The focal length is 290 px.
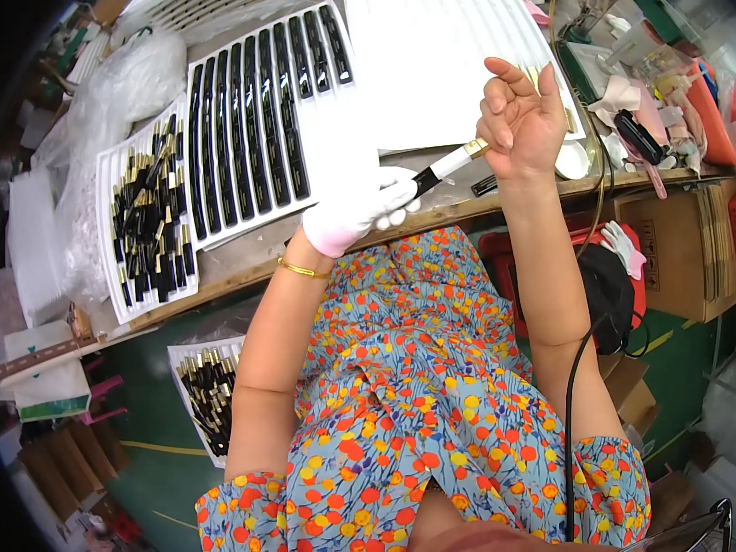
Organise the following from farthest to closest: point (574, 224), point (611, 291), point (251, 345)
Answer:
point (574, 224) → point (611, 291) → point (251, 345)

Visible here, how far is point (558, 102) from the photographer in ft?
0.52

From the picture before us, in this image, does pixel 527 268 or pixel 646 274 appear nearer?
pixel 527 268

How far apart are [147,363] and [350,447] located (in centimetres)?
204.6

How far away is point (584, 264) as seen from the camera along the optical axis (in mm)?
478

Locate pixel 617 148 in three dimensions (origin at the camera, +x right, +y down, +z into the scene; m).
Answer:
(0.390, -0.217, 0.289)

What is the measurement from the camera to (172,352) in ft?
2.20

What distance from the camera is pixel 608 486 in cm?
10.7

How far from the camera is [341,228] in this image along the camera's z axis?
0.26 m

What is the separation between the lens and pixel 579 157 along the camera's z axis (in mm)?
324

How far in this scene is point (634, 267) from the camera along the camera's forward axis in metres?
0.46

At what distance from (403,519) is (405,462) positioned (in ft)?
0.15

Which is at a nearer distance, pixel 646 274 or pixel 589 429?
pixel 589 429

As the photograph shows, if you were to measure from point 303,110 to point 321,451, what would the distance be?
1.385ft

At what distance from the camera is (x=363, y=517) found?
0.15m

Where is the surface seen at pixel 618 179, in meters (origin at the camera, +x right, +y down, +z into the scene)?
(0.386, -0.162, 0.297)

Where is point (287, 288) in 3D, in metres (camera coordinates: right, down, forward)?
(-0.084, 0.012, 0.289)

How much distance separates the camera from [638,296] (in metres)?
0.46

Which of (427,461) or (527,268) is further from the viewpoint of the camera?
(527,268)

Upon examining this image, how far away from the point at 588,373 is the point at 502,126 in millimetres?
255

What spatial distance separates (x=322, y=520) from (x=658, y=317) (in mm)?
1569

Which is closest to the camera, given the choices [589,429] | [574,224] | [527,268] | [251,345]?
[589,429]

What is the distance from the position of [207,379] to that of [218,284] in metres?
0.37
